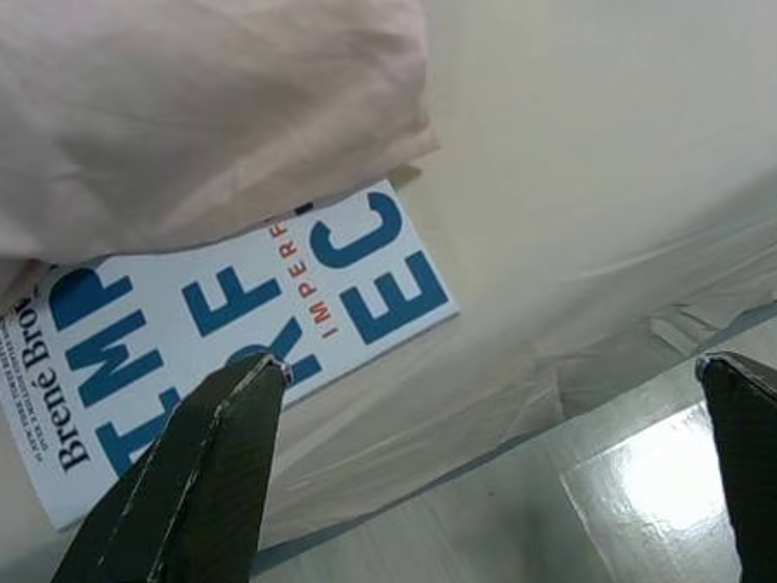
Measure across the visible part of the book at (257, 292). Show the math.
True size ≈ 21.1 cm
Edges: (10, 426), (407, 213)
Size in the image = sqrt((407 - 10)^2 + (426 - 213)^2) = 451 px
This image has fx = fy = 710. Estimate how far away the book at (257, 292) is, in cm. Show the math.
Distance from the camera = focal length * true size / size in the image = 710 * 21.1 / 451 = 33.2 cm
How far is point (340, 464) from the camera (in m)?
0.365
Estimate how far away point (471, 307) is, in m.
0.345
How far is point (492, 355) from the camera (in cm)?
35.8
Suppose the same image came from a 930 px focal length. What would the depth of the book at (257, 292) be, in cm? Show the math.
Distance from the camera = focal length * true size / size in the image = 930 * 21.1 / 451 = 43.5 cm
